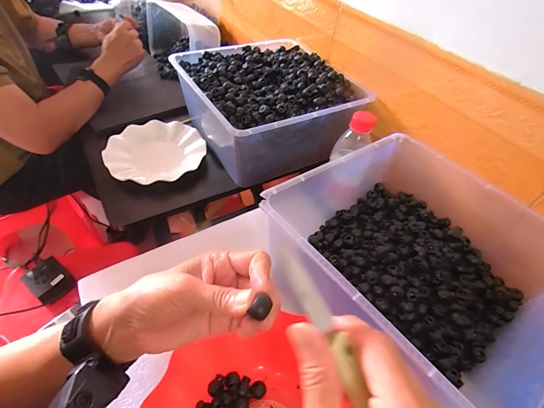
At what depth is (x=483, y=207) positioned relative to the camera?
0.46m

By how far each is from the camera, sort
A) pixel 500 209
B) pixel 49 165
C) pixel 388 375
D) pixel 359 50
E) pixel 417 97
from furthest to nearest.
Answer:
pixel 49 165, pixel 359 50, pixel 417 97, pixel 500 209, pixel 388 375

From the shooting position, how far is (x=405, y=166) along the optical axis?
1.678 ft

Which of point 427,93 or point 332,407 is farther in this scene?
point 427,93

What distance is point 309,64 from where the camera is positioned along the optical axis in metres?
0.62

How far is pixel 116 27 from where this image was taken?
0.70 meters

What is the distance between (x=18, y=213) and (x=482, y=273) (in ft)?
3.43

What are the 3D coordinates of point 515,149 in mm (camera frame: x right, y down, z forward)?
(319, -72, 404)

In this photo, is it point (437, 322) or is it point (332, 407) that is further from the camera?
point (437, 322)

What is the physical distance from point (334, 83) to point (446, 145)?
0.739 feet

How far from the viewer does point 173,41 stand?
84.3cm

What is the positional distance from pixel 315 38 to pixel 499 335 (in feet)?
2.08

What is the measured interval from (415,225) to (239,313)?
0.34m

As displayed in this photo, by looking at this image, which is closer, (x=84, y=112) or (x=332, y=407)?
(x=332, y=407)

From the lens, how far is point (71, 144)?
2.378 ft

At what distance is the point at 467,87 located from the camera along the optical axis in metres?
0.43

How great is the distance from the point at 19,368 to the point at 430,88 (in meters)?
0.61

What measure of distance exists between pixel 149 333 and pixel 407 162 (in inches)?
17.67

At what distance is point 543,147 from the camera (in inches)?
14.89

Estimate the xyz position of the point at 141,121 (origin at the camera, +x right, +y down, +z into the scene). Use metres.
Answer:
(-0.277, -0.175, 0.653)

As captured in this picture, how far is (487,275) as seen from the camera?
0.43 meters

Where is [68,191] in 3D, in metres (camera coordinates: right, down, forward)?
(-0.544, -0.033, 0.823)

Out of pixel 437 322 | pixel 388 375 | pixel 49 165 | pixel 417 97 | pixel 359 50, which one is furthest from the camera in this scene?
pixel 49 165
